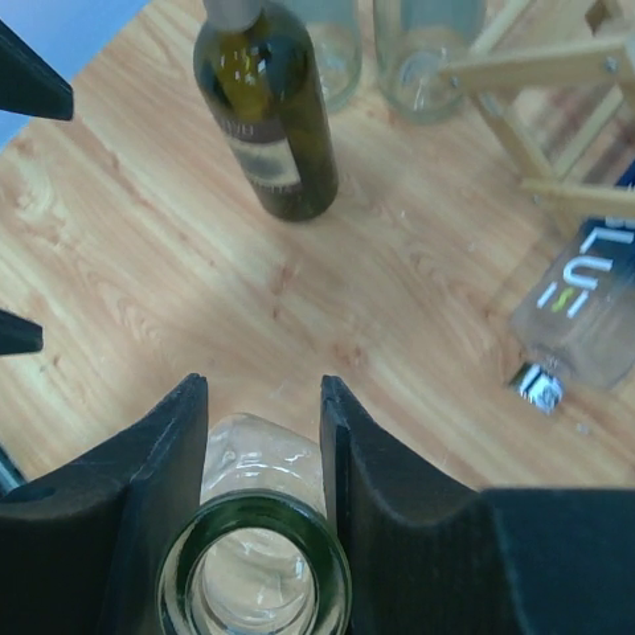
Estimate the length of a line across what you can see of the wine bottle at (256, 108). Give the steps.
Actual size ≈ 6.8 cm
Opposite edges: (215, 117), (321, 96)
Size in pixels = √((321 - 215)² + (117 - 96)²) = 108 px
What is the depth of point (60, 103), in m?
0.20
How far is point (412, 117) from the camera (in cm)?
50.5
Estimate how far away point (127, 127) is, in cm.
56.4
